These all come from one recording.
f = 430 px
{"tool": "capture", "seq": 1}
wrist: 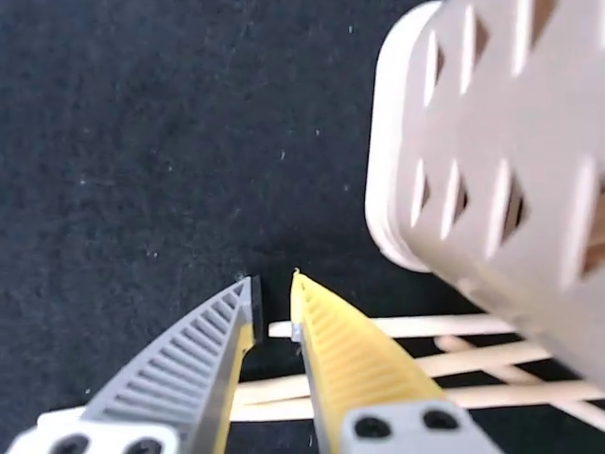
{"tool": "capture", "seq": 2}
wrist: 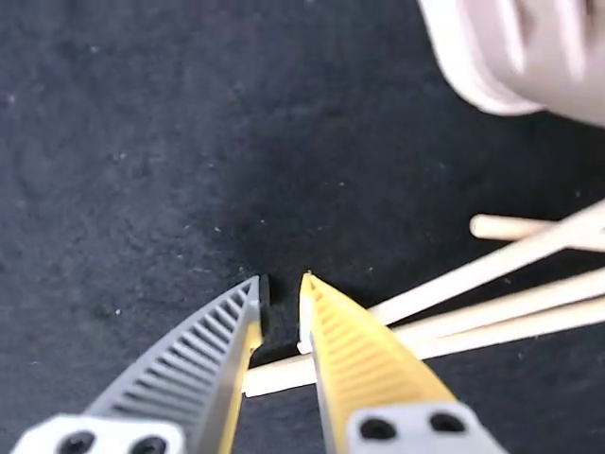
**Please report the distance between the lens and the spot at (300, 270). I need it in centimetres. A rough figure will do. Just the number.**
12

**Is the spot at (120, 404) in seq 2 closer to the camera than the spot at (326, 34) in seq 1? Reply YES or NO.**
YES.

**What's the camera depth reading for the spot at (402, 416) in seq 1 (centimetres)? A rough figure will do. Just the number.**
8

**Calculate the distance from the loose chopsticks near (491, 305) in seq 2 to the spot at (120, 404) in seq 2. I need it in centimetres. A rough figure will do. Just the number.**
10

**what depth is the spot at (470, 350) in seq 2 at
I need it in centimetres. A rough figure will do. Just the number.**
13

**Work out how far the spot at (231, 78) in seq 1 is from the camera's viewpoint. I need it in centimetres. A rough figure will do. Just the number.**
11

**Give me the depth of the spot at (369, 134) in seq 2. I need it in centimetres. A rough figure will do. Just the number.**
10

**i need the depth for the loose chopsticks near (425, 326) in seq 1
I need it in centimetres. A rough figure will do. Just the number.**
12

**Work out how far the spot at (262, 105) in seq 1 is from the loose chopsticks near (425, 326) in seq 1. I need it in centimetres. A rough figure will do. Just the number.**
7

